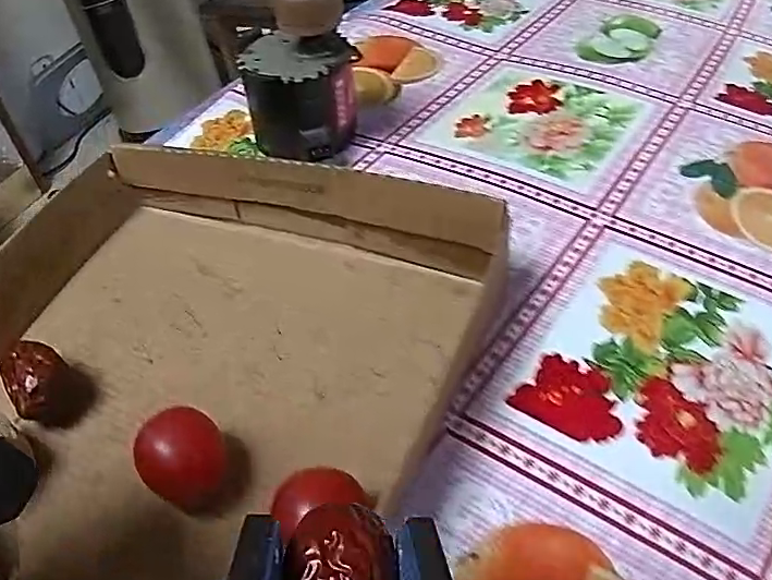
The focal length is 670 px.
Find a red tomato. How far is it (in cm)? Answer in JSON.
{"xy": [180, 447], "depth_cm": 20.1}
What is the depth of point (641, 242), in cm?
25.7
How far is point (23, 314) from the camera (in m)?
0.289
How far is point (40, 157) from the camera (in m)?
2.000
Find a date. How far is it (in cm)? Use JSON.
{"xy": [343, 575], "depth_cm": 10.9}
